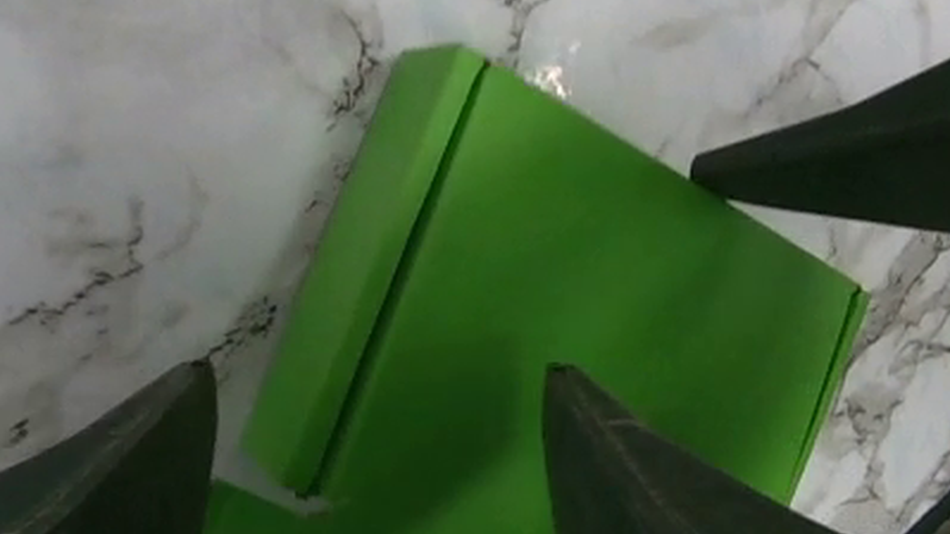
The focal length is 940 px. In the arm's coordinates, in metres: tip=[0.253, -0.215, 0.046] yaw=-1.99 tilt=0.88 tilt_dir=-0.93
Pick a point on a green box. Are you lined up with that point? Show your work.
Green box: pixel (501, 244)
Spot straight below the gripper: (350, 374)
Offset right in the picture ≈ 0.029 m
Offset up in the picture ≈ 0.021 m
Picture right, in the arm's axes = (cos(yaw), sin(yaw)) = (cos(-1.99), sin(-1.99)) = (-0.407, -0.913)
Picture up, in the arm's axes = (-sin(yaw), cos(yaw)) = (0.913, -0.407)
Move = offset right × picture right + offset up × picture up = 0.029 × (-0.407, -0.913) + 0.021 × (0.913, -0.407) = (0.007, -0.035) m
New position = tip + move = (0.253, -0.215) + (0.007, -0.035) = (0.260, -0.250) m
Length of the move = √(0.007² + (-0.035)²) = 0.036 m
Lined up (within 0.02 m)? 0.036 ≥ 0.02, so no
